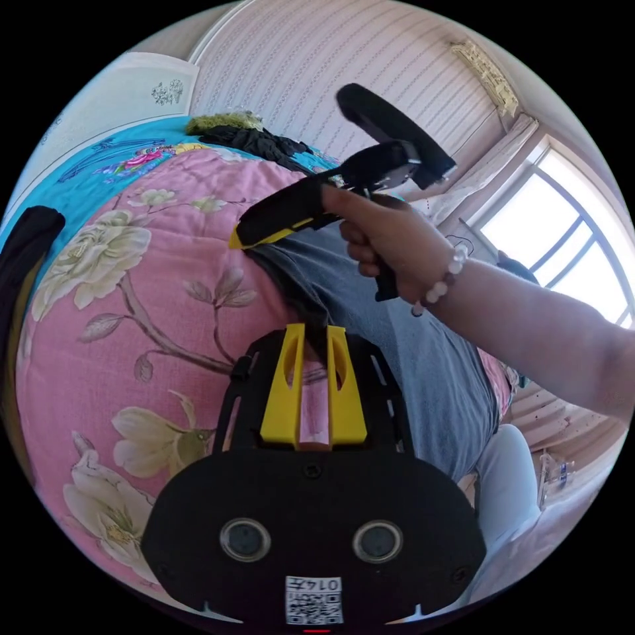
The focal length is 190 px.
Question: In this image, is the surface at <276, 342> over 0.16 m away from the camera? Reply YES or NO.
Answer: NO

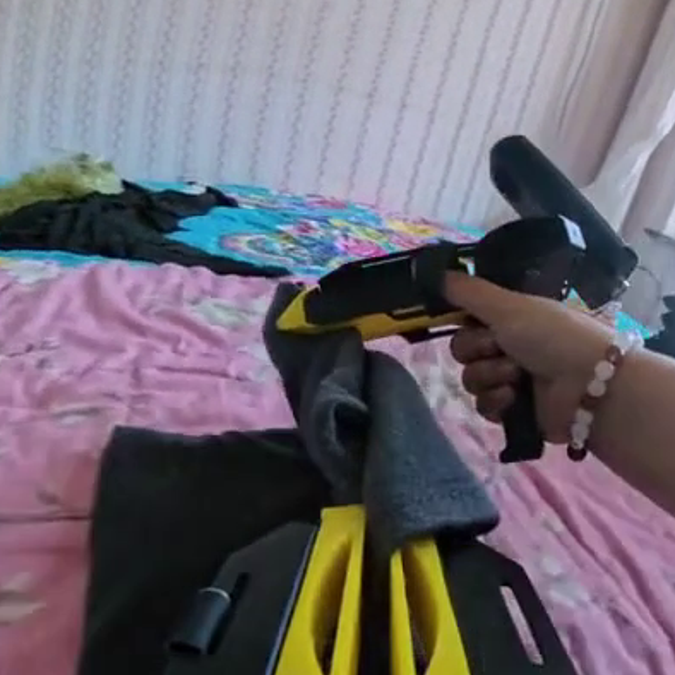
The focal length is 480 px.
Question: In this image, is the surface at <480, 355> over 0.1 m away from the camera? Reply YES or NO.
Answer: YES

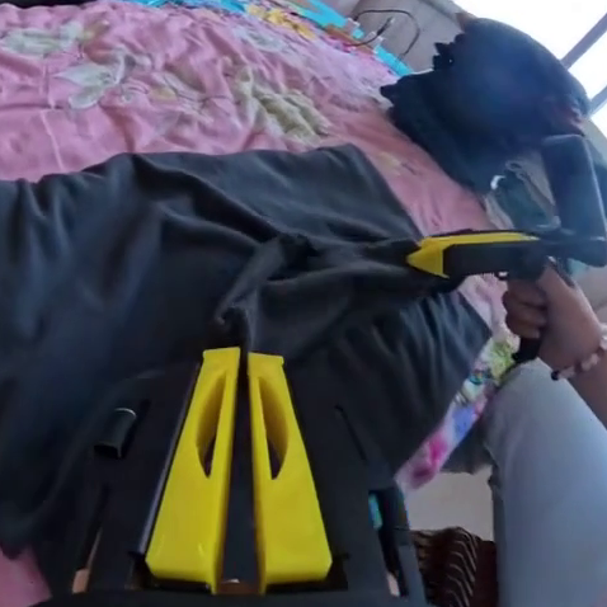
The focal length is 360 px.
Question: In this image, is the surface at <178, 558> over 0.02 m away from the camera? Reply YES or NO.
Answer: YES

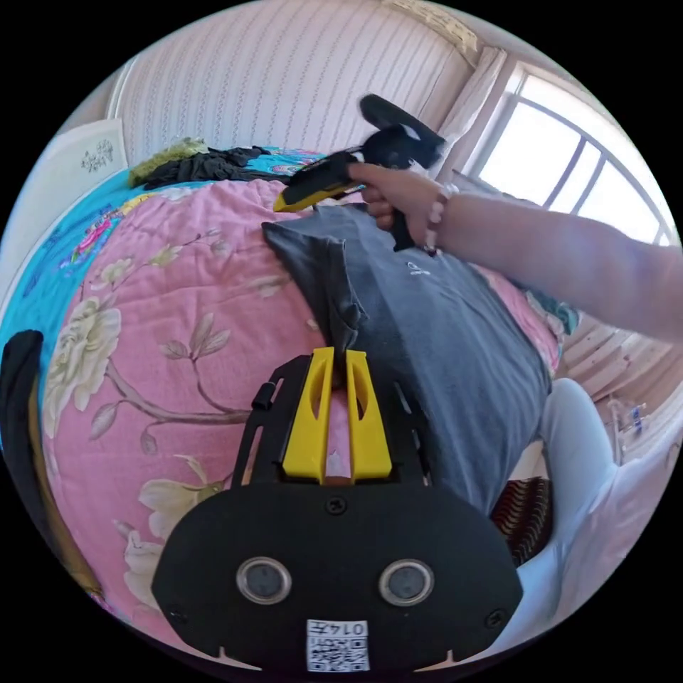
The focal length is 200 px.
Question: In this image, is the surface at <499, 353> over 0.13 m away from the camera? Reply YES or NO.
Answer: YES

